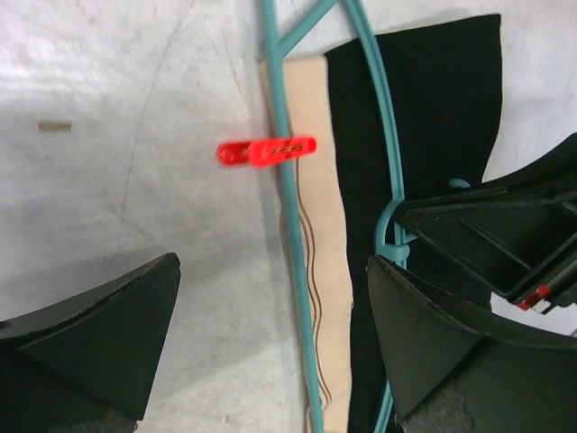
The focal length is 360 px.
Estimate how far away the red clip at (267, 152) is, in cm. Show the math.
Real size ≈ 1.2 cm
Endpoints: (266, 139), (268, 165)
Apparent size = √((268 − 266)² + (165 − 139)²) = 26 px
Depth = focal length × real size ÷ apparent size = 360 × 1.2 ÷ 26 = 16.6 cm
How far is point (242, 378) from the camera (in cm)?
20.0
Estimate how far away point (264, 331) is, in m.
0.202
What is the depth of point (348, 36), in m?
0.197
